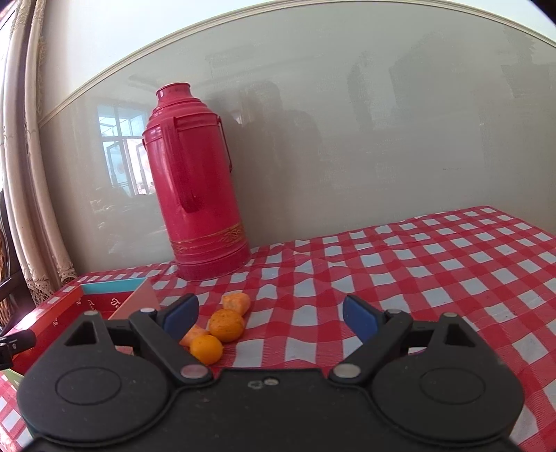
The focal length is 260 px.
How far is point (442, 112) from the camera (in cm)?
43.7
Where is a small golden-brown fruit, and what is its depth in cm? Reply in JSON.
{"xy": [226, 325], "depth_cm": 25.6}
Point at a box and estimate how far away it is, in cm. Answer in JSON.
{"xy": [74, 301], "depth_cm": 33.9}
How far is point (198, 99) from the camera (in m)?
0.405
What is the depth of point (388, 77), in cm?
43.6
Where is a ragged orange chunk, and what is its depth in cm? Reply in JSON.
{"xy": [236, 301], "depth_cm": 30.4}
